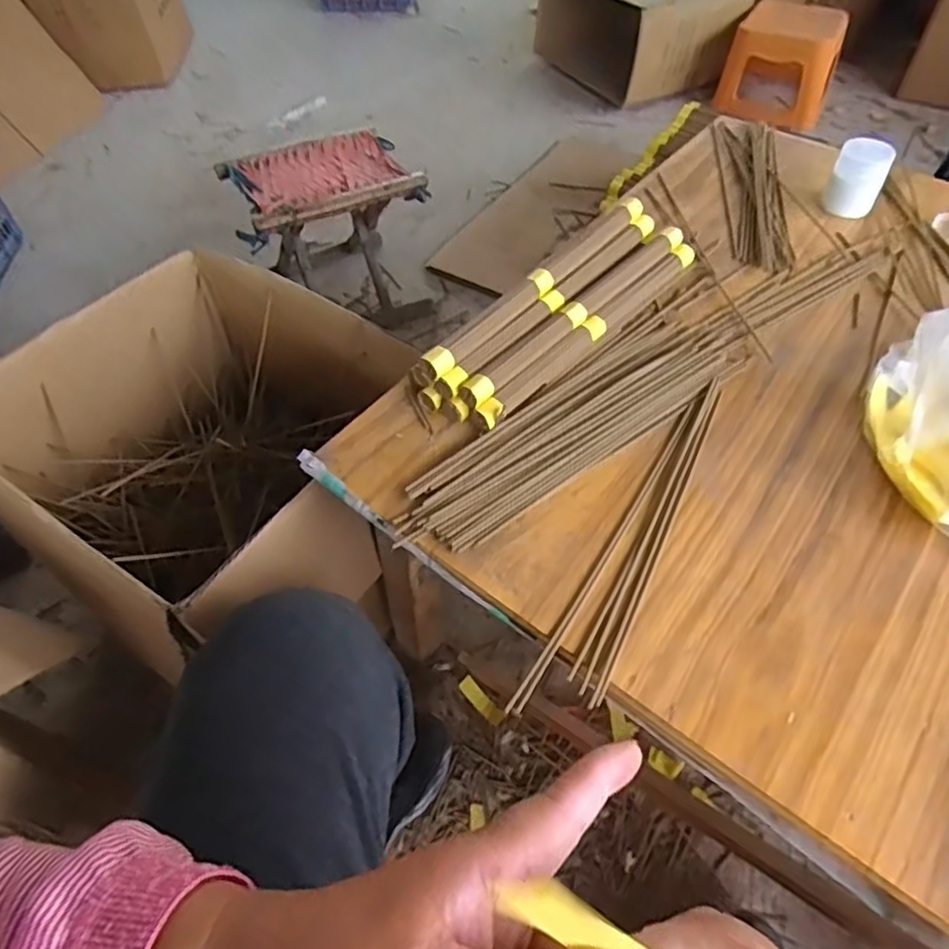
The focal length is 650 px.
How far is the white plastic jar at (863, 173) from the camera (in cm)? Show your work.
Opposite edges: (874, 138), (841, 218)
Real size ≈ 9.8 cm
Size in pixels = √((874 - 841)² + (218 - 138)²) = 87 px
Distance from the camera = focal length · real size / size in pixels = 650 · 9.8 / 87 = 73.2 cm
